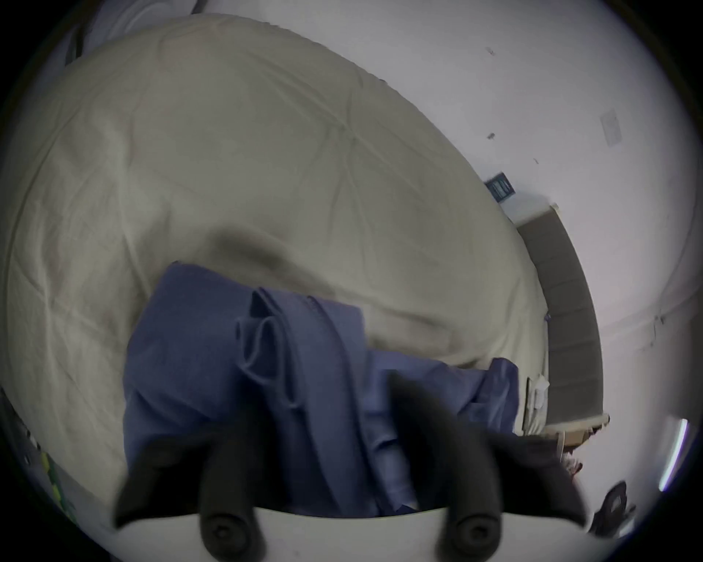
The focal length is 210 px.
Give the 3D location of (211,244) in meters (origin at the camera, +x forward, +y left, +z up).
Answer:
(0.105, 0.084, 0.022)

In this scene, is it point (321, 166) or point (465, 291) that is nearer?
point (321, 166)

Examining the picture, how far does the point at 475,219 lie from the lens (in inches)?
16.36

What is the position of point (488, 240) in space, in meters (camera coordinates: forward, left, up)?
(0.439, -0.340, 0.103)

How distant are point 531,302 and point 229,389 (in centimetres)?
90.4

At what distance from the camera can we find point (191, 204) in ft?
0.331

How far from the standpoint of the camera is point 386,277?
181 millimetres

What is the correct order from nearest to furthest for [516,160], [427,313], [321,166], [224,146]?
[224,146] → [321,166] → [427,313] → [516,160]

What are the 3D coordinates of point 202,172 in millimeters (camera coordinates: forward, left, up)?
(108, 105, 77)

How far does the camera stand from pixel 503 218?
0.762m

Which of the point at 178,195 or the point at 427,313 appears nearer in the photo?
the point at 178,195

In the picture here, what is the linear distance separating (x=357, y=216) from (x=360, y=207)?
1.2 cm

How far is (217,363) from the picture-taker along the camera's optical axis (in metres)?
0.086

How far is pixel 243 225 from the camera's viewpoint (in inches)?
4.72

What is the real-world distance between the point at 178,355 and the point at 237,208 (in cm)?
9.7

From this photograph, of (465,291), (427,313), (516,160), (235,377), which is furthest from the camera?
(516,160)

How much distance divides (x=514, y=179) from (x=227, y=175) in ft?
4.357

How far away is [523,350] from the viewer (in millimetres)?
419

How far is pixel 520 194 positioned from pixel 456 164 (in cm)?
78.1

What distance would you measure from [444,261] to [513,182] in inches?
44.46

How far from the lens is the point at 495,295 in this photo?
35.4cm

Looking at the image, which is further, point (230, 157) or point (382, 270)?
point (382, 270)

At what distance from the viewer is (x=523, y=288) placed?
56.2 centimetres
